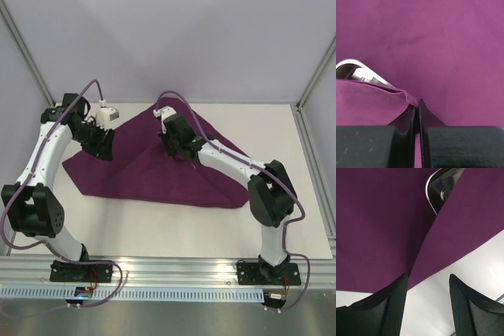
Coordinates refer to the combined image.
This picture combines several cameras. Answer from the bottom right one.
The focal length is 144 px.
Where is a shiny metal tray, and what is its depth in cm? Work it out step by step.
Position in the image: (438, 190)
Edge pixels: (428, 178), (451, 191)
Apparent size = sqrt((451 - 428)^2 + (191 - 178)^2) = 26 px
True size: about 4.8 cm
Distance from the camera = focal length * true size / apparent size = 144 * 4.8 / 26 = 26.6 cm
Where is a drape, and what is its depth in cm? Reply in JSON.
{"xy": [364, 223], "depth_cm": 27.6}
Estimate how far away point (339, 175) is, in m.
0.243
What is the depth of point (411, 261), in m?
0.321
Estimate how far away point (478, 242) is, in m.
0.332
